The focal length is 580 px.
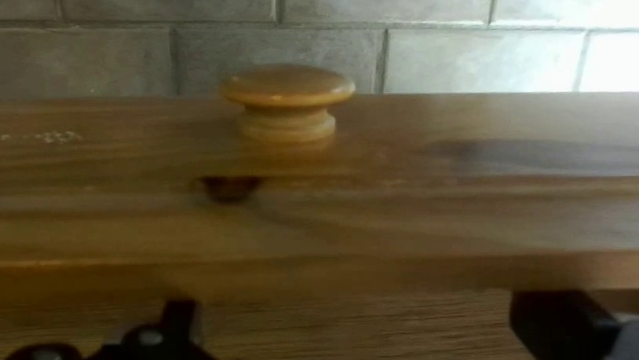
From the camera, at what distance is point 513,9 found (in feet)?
2.905

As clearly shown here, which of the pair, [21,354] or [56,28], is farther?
[56,28]

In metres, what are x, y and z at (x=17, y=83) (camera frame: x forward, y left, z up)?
(0.800, 0.438, 0.140)

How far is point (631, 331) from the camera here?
0.123 m

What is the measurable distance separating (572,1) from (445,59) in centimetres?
19.6

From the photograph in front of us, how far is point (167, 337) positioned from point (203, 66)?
0.762 meters

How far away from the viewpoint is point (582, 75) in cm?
94.3

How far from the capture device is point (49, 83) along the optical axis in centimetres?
80.7

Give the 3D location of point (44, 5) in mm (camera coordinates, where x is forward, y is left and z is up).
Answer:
(769, 381, 241)

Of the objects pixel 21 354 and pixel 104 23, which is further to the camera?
pixel 104 23

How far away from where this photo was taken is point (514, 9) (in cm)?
88.5

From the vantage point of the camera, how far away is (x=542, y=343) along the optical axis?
5.91 inches

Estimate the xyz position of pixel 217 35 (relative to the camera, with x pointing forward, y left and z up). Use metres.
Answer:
(0.823, 0.148, 0.207)

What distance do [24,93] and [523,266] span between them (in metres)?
0.836

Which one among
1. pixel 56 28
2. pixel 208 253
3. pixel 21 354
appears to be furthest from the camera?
pixel 56 28

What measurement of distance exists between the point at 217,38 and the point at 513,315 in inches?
28.73

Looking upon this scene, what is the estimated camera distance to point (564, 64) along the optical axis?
0.931 m

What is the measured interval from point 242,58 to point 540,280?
750 mm

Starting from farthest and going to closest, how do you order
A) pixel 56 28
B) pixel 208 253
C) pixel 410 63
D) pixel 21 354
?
pixel 410 63, pixel 56 28, pixel 208 253, pixel 21 354

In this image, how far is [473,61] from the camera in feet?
2.964

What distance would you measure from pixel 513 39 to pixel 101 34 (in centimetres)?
60.2

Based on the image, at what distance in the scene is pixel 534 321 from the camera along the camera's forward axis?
0.503ft
